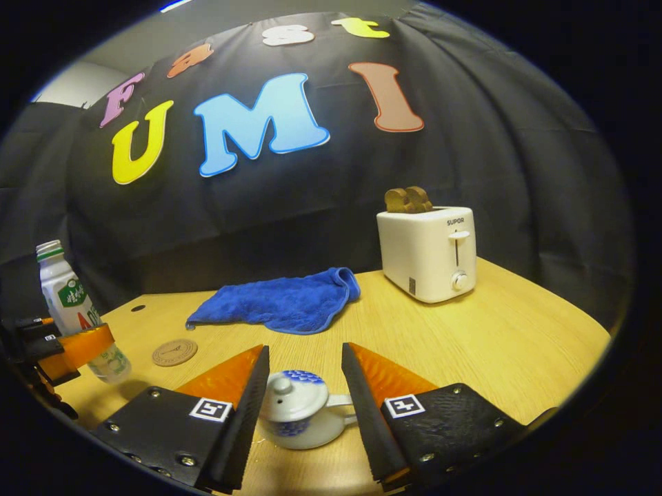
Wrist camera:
> Tell me how far into the scene point (367, 245) sits, measured from the camera. Answer in inches. Return JSON.
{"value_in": 21.8}
> From where this photo was taken, how far away is point (187, 387) (inches)? Return JSON.
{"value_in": 2.7}
> Which is closer to where the photo was taken from, point (421, 256) or point (265, 96)? Return JSON.
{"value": "point (421, 256)"}
> Looking at this photo, what's the depth of point (316, 215) (inches)? Return JSON.
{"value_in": 20.8}
> What's the camera's distance to point (317, 207) (inches)? Return JSON.
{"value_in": 20.6}
> I want to know how far point (267, 111) is from the camera. Answer in inches. Return JSON.
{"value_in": 18.1}
